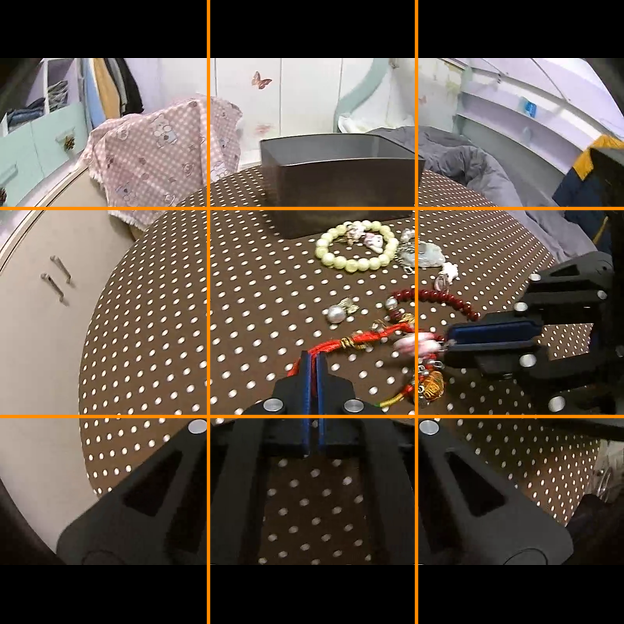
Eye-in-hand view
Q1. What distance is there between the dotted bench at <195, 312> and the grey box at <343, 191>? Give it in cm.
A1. roughly 14.6 centimetres

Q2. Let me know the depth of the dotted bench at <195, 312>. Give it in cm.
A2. I'd estimate 15.1 centimetres.

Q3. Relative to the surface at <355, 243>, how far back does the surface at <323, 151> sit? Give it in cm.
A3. My estimate is 3.3 centimetres.

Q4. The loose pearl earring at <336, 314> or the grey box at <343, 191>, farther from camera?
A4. The grey box is farther.

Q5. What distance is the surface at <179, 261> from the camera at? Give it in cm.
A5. Approximately 18.4 centimetres.

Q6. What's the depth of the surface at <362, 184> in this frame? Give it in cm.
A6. Approximately 18.2 centimetres.

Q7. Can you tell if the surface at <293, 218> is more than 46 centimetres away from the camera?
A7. No.

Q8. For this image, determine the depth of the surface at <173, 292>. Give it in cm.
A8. The surface at <173, 292> sits about 16.2 centimetres away.

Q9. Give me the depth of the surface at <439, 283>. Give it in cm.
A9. 16.5 centimetres or so.

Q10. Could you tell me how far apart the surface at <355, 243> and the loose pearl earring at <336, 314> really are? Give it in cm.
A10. Around 8.1 centimetres, point to point.

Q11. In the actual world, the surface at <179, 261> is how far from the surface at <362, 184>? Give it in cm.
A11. That's roughly 16.8 centimetres.

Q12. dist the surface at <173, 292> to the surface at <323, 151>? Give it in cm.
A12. Close to 21.1 centimetres.

